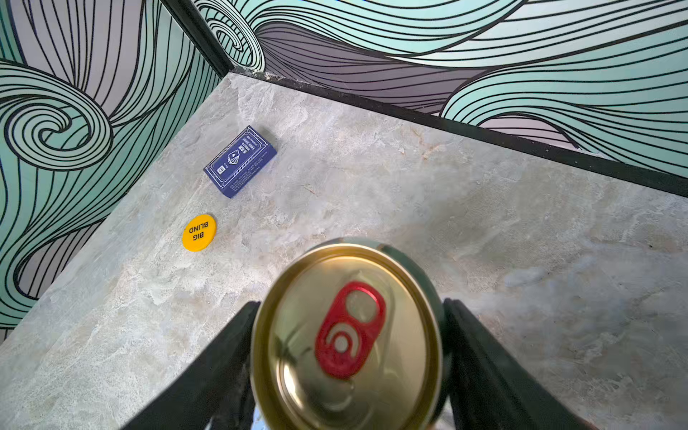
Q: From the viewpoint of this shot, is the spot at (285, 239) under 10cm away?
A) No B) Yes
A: A
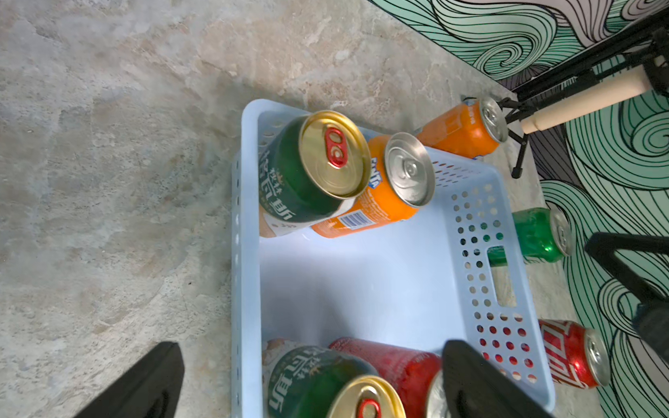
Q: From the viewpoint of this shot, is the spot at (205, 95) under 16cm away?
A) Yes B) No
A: B
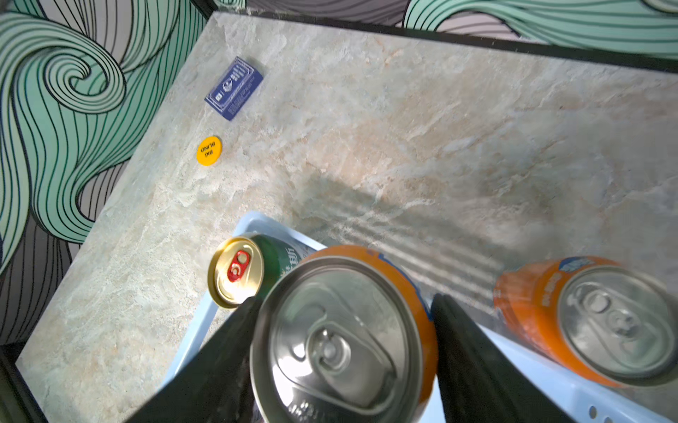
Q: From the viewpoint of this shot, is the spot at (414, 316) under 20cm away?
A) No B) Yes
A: B
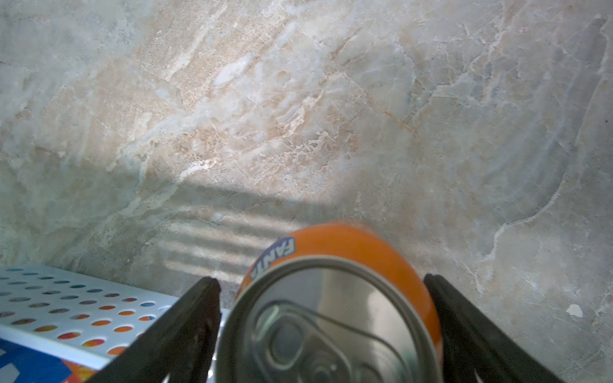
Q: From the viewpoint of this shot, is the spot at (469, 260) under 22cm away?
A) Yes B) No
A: A
